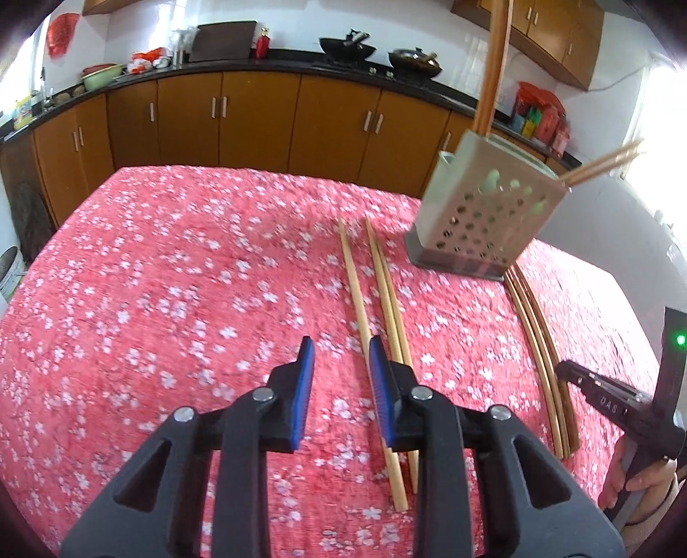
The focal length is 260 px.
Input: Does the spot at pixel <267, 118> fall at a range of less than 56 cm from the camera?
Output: no
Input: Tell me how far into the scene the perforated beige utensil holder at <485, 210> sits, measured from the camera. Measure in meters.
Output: 0.208 m
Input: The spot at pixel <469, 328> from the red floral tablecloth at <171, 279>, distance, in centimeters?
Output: 26.0 cm
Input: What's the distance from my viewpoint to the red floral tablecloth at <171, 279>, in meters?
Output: 0.183 m
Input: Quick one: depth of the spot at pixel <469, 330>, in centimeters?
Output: 21.6 cm
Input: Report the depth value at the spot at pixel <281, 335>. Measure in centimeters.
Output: 17.6 cm
